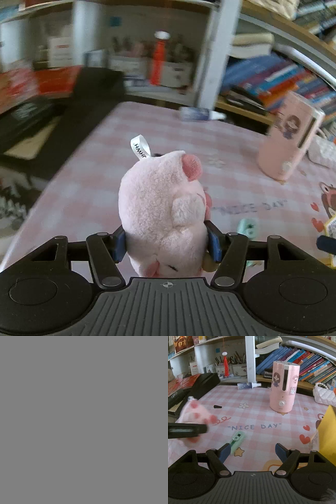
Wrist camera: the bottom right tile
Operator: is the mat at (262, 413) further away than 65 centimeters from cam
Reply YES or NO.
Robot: NO
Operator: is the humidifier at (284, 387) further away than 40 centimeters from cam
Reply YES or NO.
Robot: NO
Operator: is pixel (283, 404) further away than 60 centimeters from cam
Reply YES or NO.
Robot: NO
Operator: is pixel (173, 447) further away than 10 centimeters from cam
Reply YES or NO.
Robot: YES
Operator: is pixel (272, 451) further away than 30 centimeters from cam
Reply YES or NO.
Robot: NO
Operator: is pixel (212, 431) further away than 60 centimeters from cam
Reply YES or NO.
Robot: NO
